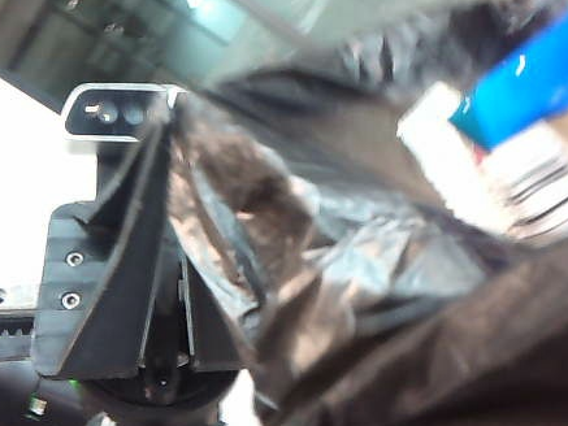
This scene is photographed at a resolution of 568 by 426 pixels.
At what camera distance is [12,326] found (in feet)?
0.602

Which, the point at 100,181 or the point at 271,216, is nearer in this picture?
the point at 271,216

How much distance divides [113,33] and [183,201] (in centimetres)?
303.5

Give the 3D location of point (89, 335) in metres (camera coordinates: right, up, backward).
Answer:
(-0.051, -0.032, -0.155)

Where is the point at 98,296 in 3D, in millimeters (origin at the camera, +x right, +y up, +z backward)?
(-48, -22, -152)

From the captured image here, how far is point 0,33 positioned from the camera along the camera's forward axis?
292.0 cm

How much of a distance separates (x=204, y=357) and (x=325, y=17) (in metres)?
2.506

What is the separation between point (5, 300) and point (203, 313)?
66mm

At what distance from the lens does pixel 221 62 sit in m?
2.547

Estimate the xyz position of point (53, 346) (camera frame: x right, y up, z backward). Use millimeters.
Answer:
(-63, -36, -161)

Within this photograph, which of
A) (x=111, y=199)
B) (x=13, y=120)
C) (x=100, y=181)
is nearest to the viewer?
(x=111, y=199)

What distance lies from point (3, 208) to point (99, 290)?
0.849 meters

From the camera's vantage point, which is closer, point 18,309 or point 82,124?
point 18,309

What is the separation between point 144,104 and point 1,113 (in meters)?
0.764

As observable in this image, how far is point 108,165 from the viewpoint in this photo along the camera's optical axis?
0.744 ft

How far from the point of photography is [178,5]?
2858mm

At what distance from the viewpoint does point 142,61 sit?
293.8 cm

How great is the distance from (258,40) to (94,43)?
0.960 meters

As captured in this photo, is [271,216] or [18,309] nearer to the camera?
[271,216]

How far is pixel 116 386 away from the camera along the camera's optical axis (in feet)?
0.581

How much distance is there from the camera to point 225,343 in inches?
6.72

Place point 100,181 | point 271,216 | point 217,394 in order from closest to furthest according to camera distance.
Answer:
point 271,216, point 217,394, point 100,181

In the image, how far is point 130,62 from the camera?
2942 millimetres
